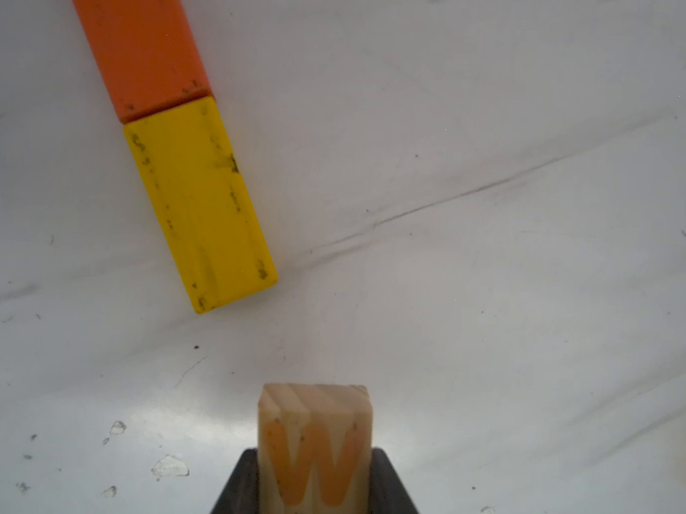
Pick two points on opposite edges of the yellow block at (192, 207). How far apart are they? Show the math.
Actual span ≈ 2.8 cm
Edges: (159, 220), (245, 189)
Span in pixels = √((245 − 159)² + (220 − 189)²) = 91 px
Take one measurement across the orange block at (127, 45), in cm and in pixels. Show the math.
Actual span ≈ 2.8 cm
Edges: (95, 57), (188, 25)
Span in pixels = √((188 − 95)² + (57 − 25)²) = 98 px
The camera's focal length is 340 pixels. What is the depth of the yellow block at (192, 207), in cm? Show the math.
Depth = focal length × actual span / span in pixels = 340 × 2.8 / 91 = 10.5 cm
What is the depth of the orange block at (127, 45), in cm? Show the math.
Depth = focal length × actual span / span in pixels = 340 × 2.8 / 98 = 9.7 cm
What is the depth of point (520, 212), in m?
0.135
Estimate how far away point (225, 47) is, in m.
0.114
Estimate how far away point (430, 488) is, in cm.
14.3
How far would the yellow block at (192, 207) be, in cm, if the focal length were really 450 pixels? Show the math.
Depth = focal length × actual span / span in pixels = 450 × 2.8 / 91 = 13.8 cm
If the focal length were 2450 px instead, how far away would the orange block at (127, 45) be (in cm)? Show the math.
Depth = focal length × actual span / span in pixels = 2450 × 2.8 / 98 = 70.0 cm
